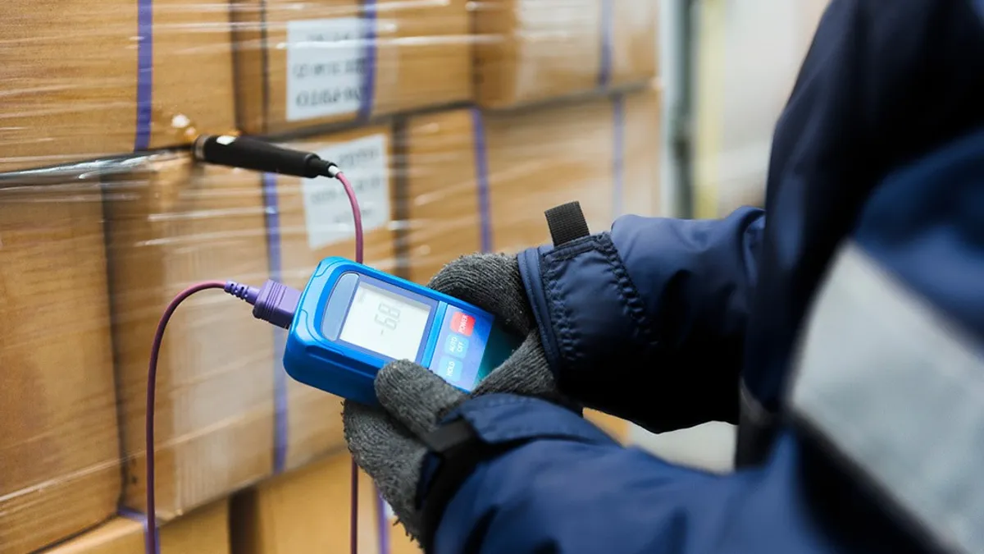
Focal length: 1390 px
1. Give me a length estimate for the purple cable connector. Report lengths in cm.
around 5.3 cm
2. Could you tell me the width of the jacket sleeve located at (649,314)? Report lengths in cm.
around 15.3 cm
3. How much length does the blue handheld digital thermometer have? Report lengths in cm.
around 15.9 cm
